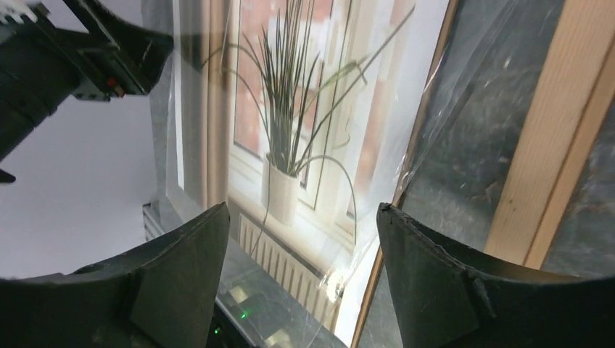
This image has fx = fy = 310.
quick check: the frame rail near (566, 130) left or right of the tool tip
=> Right.
